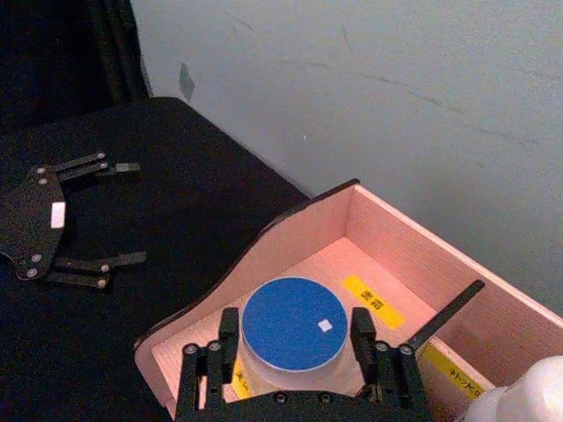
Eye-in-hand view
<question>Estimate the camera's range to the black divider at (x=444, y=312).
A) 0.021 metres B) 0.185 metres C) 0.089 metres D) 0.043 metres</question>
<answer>B</answer>
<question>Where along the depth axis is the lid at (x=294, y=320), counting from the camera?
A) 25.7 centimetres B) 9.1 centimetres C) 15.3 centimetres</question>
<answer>C</answer>
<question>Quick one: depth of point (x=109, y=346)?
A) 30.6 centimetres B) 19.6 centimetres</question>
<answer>A</answer>
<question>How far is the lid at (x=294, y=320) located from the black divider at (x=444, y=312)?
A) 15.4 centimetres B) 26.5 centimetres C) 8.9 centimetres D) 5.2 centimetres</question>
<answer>C</answer>
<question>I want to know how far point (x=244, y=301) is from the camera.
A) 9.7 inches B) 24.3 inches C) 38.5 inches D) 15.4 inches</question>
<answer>A</answer>
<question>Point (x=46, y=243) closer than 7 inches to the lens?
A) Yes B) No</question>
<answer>B</answer>
